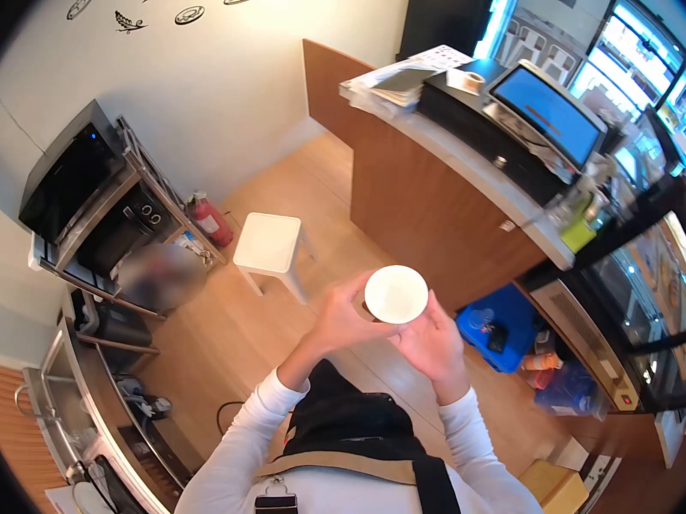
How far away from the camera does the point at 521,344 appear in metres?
1.03

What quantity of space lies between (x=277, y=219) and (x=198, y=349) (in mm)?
922

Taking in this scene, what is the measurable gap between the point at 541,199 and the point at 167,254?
147.2 centimetres

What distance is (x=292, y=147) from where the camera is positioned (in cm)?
159.6

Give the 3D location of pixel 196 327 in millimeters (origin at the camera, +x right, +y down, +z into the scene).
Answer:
(-834, 400, 1296)

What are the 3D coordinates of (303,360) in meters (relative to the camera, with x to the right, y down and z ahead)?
(-0.053, 0.136, 0.325)

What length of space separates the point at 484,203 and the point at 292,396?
2.012ft

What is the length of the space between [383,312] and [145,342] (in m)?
1.59

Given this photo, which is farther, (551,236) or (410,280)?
(551,236)

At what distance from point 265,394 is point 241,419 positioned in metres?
0.07

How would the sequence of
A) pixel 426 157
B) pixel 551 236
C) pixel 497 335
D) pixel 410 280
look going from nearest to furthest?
pixel 410 280
pixel 551 236
pixel 426 157
pixel 497 335

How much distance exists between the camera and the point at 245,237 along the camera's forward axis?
40.39 inches

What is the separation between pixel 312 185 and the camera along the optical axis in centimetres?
154.5

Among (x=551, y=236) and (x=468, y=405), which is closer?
(x=468, y=405)

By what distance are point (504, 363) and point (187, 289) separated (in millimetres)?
1644

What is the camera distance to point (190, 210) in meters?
1.09

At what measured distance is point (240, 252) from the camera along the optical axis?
1.01 metres

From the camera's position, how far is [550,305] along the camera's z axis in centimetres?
60.4

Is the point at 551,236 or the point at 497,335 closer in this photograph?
the point at 551,236

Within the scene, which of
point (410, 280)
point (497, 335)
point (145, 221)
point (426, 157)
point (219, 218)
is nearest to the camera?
point (410, 280)

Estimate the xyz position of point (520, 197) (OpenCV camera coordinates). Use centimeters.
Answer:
(40.9, -13.7, 49.7)

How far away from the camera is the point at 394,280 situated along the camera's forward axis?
298 mm

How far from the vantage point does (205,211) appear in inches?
46.61
